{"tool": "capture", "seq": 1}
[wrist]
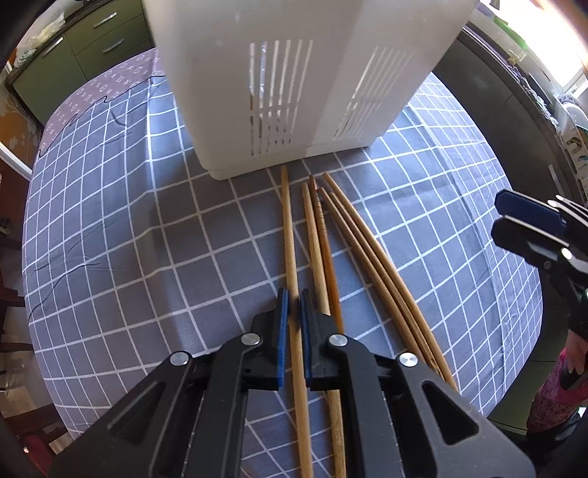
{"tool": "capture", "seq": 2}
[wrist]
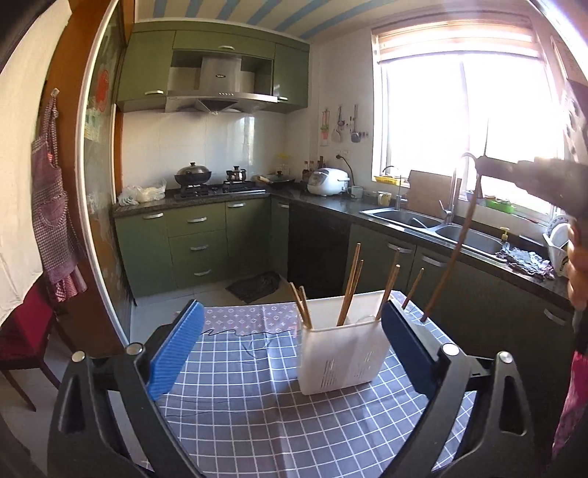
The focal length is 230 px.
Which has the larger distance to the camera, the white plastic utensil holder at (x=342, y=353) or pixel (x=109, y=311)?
pixel (x=109, y=311)
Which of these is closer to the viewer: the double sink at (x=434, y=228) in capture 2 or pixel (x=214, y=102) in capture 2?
the double sink at (x=434, y=228) in capture 2
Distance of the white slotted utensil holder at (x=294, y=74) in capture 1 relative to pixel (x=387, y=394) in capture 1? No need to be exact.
about 0.13 metres
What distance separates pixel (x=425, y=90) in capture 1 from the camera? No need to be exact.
about 0.21 metres
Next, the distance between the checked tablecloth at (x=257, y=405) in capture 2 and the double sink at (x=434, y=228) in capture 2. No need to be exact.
about 1.05 metres
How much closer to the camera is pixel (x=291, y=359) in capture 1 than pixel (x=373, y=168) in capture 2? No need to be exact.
1.48 metres
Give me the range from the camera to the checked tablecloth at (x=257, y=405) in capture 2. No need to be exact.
about 0.28 metres
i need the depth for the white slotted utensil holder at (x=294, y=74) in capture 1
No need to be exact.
about 0.07 metres
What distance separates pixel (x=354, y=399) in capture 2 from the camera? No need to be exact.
about 0.29 metres
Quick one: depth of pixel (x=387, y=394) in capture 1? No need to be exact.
about 0.06 metres
